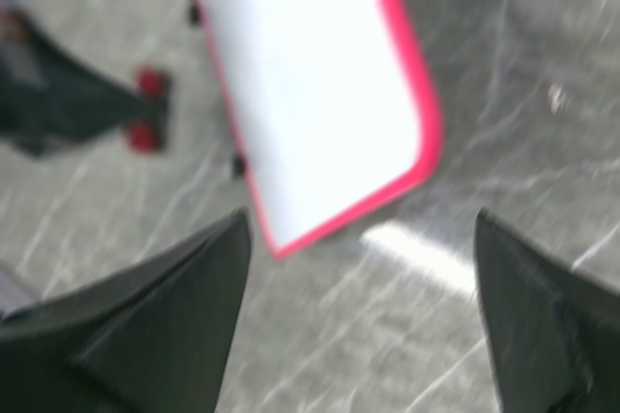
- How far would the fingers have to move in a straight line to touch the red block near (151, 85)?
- Estimated at 0.310 m.
